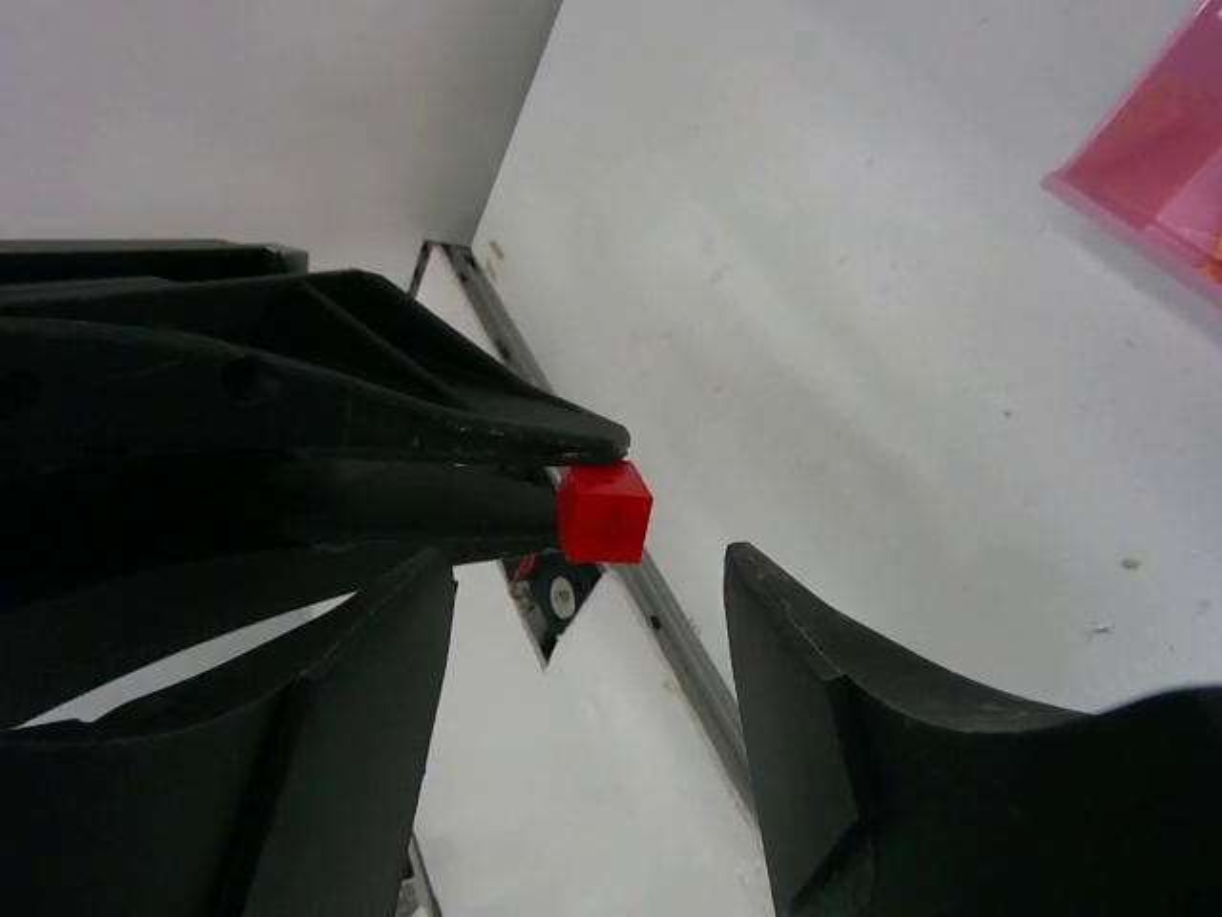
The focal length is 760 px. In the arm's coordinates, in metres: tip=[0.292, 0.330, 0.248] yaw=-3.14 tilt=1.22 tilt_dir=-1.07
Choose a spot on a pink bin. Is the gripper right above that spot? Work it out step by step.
Pink bin: pixel (1142, 176)
Where the gripper would land: (627, 560)
Gap right in the picture ≈ 0.045 m
Gap up in the picture ≈ 0.116 m
Picture right, in the arm's axes = (cos(yaw), sin(yaw)) = (cos(-3.14), sin(-3.14)) = (-1.000, -0.002)
Picture up, in the arm's axes = (-sin(yaw), cos(yaw)) = (0.002, -1.000)
Move = gap right * picture right + gap up * picture up = 0.045 * (-1.000, -0.002) + 0.116 * (0.002, -1.000) = (-0.045, -0.116) m
Goal = tip + move = (0.292, 0.330) + (-0.045, -0.116) = (0.247, 0.214) m
Length of the move = sqrt((-0.045)^2 + (-0.116)^2) = 0.124 m
Lined up (within 0.02 m)? 0.124 >= 0.02, so no
